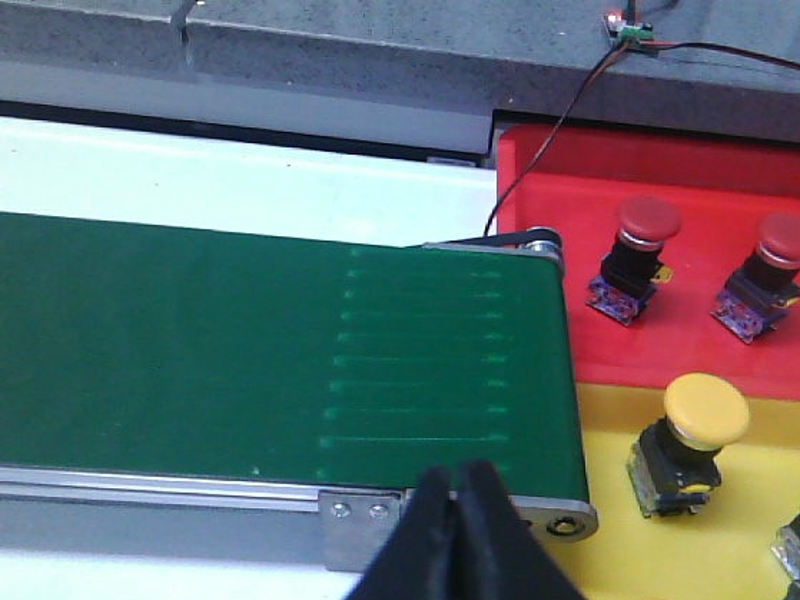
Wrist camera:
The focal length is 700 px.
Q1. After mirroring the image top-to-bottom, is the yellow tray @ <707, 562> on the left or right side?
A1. Right

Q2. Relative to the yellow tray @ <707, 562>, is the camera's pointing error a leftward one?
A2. Yes

